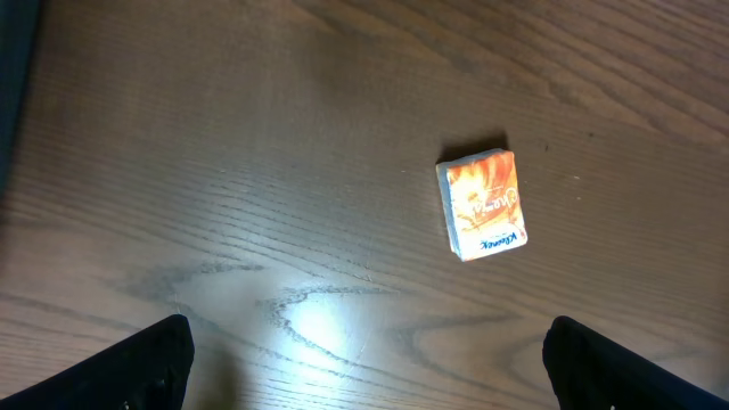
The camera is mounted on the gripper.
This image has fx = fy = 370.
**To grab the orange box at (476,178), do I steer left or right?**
right

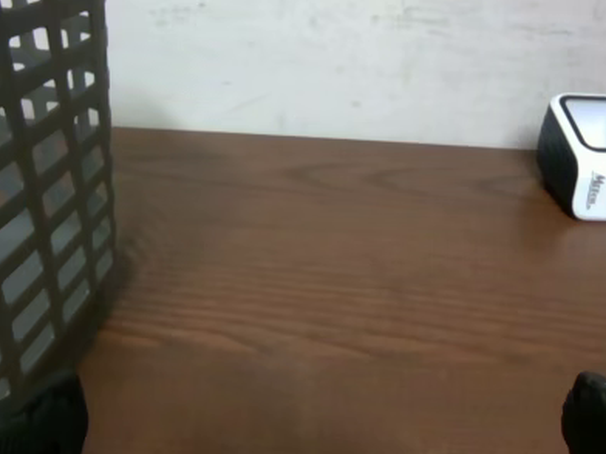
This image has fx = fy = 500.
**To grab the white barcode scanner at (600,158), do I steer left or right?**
right

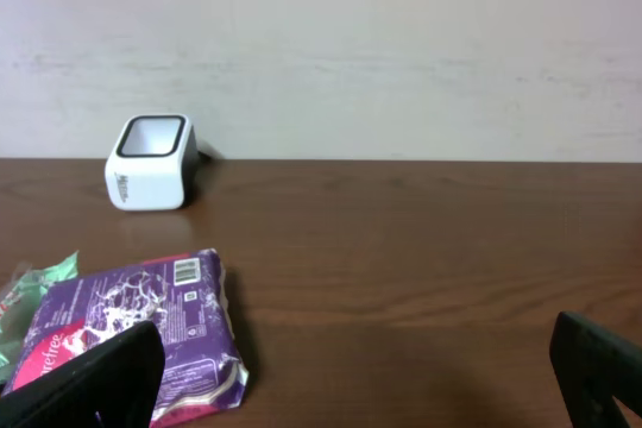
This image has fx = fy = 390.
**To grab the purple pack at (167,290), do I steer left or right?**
left

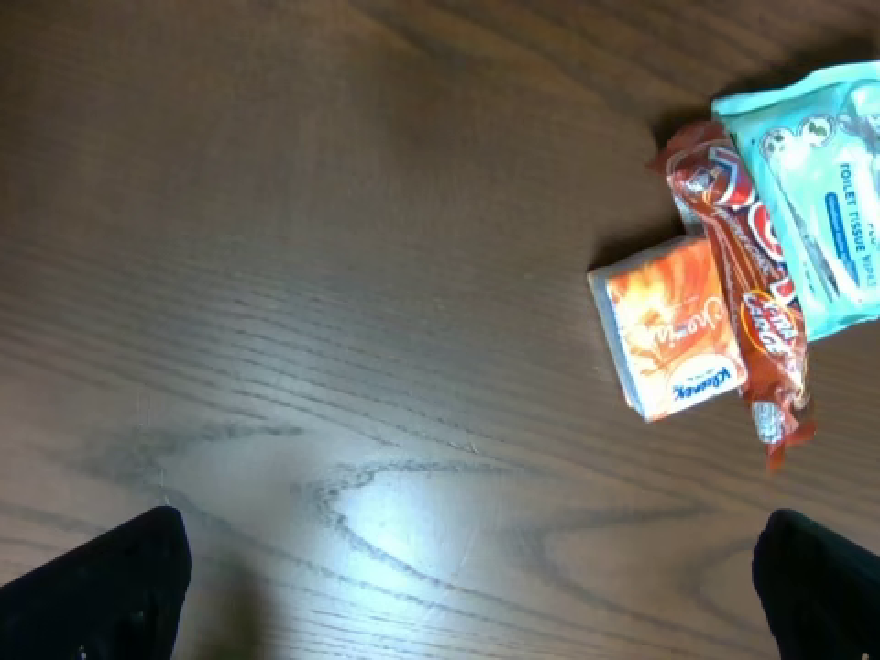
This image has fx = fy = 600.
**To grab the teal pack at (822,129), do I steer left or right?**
right

